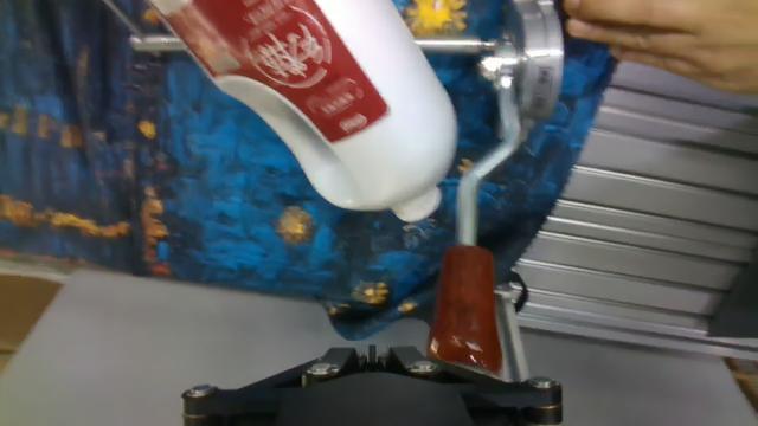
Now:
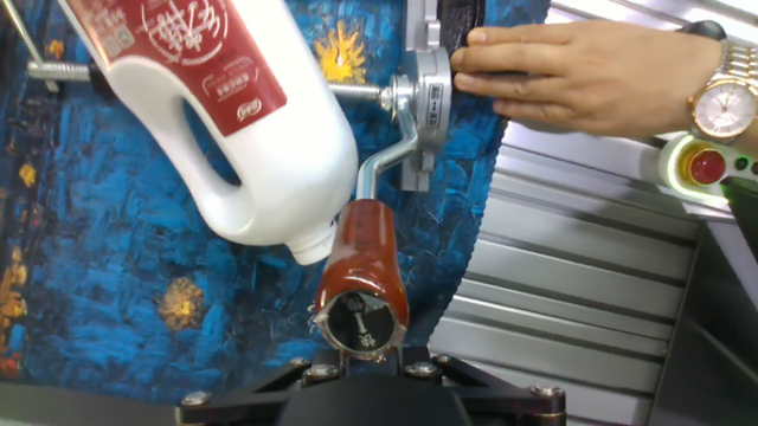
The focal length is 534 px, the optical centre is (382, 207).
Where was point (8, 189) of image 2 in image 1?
[134, 142]
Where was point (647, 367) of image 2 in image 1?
[727, 270]
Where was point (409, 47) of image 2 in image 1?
[516, 2]
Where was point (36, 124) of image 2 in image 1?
[147, 86]
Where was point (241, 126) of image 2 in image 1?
[346, 135]
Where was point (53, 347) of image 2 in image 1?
[193, 257]
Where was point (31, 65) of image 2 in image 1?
[133, 39]
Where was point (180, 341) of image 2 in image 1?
[296, 252]
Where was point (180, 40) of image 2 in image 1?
[285, 69]
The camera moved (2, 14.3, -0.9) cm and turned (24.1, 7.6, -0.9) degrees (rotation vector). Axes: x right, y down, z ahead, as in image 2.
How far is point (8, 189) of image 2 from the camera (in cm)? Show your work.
Same point in image 1: (134, 142)
Lens distortion: small
Without the rotation = (134, 142) rotated by (-24.1, -7.6, 0.9) degrees = (28, 371)
Parallax in y = 371 - 189 = 182 px
Pixels from centre = 371 - 207 = 164 px
Depth = (focal length * move down - pixels from centre * move ahead) / parallax = (534 * 14.3 - 164 * (-0.9)) / 182 = (7636.2 - (-147.6)) / 182 = 7783.8 / 182 = 42.8 cm
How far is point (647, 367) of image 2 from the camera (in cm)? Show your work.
Same point in image 1: (727, 270)
Lens distortion: small
Without the rotation = (727, 270) rotated by (-24.1, -7.6, 0.9) degrees = (673, 516)
Parallax in y = 516 - 367 = 149 px
Pixels from centre = 516 - 207 = 309 px
Depth = (focal length * move down - pixels from centre * move ahead) / parallax = (534 * 14.3 - 309 * (-0.9)) / 149 = (7636.2 - (-278.1)) / 149 = 7914.3 / 149 = 53.1 cm
